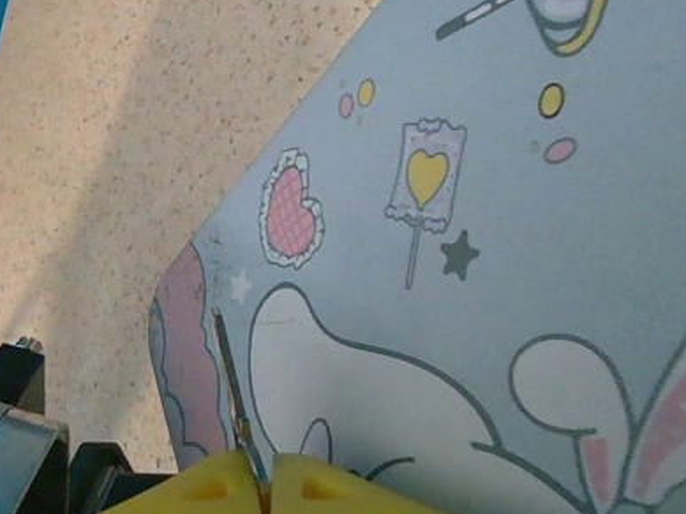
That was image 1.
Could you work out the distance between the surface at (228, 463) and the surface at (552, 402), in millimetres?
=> Close to 40 millimetres.
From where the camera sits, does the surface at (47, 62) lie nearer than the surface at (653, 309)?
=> No.
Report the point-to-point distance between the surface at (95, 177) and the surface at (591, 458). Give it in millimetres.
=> Close to 314 millimetres.
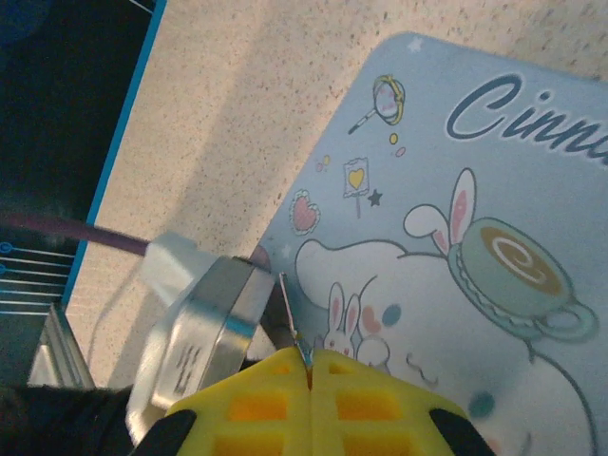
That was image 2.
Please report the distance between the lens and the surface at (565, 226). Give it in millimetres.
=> 91 millimetres or so.
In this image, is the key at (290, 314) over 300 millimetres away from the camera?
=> No.
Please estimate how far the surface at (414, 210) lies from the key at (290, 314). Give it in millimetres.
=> About 62 millimetres, straight-line.
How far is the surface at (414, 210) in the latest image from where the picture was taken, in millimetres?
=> It's about 119 millimetres away.
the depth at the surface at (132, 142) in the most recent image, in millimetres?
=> 523 millimetres or so.
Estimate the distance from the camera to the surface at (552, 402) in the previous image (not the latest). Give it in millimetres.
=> Its depth is about 86 millimetres.
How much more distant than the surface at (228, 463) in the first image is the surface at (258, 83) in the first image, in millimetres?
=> I'd say 168 millimetres.
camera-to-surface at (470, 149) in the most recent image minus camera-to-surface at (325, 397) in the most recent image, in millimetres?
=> Depth difference is 43 millimetres.
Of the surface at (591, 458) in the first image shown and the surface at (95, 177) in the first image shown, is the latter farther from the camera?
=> Yes.
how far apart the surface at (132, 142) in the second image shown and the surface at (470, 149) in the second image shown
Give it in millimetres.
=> Roughly 516 millimetres.
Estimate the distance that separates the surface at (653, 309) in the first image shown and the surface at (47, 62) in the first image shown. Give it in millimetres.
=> I'd say 430 millimetres.
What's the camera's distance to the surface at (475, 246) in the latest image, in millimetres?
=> Looks like 104 millimetres.
